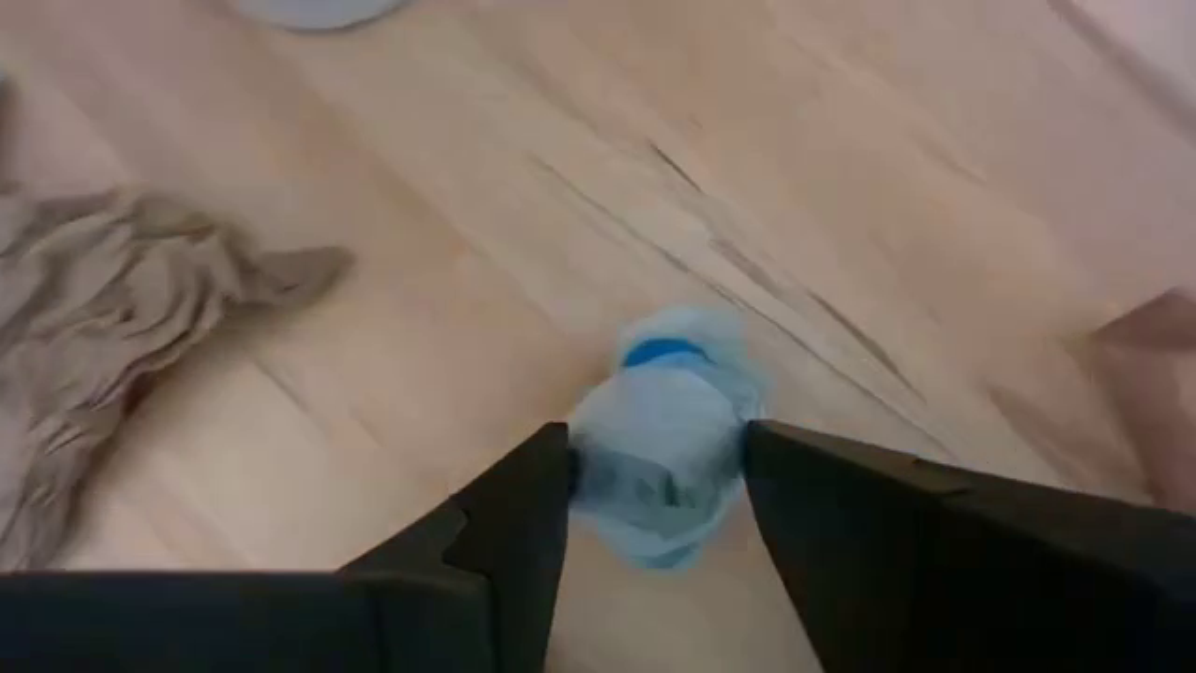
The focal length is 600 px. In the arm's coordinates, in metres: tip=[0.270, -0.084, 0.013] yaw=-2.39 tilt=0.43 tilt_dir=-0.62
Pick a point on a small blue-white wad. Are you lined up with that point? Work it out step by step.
Small blue-white wad: at (645, 505)
Going straight down, the gripper lands at: (659, 443)
Offset right in the picture: about -0.002 m
Offset up in the picture: about -0.010 m
Picture right, in the arm's axes = (cos(yaw), sin(yaw)) = (cos(-2.39), sin(-2.39)) = (-0.731, -0.683)
Picture up, in the arm's axes = (-sin(yaw), cos(yaw)) = (0.683, -0.731)
Move = offset right * picture right + offset up * picture up = -0.002 * (-0.731, -0.683) + (-0.010) * (0.683, -0.731) = (-0.005, 0.009) m
New position = tip + move = (0.270, -0.084) + (-0.005, 0.009) = (0.265, -0.075) m
Distance to move = sqrt((-0.005)^2 + 0.009^2) = 0.010 m
Lined up (within 0.02 m)? 0.010 < 0.02, so yes
